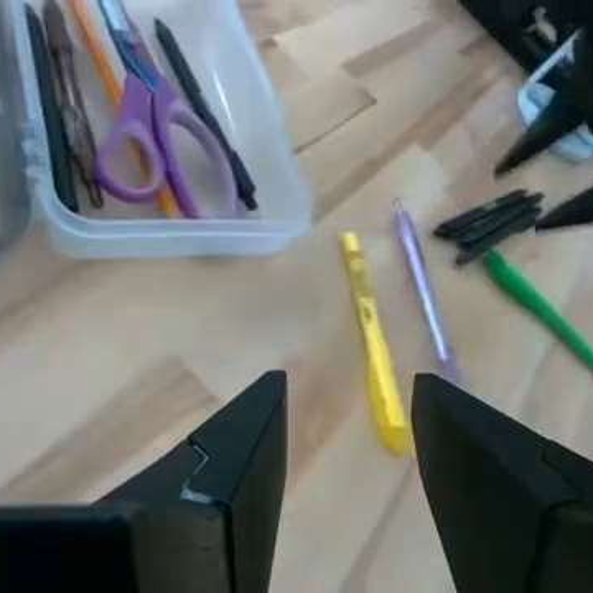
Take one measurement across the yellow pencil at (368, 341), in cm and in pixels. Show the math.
Actual size ≈ 13.6 cm
Edges: (341, 237), (399, 454)
Size in the image = √((399 - 341)² + (454 - 237)²) = 225 px
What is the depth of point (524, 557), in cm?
6.3
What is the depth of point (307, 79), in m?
0.401
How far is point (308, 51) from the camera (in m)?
0.417
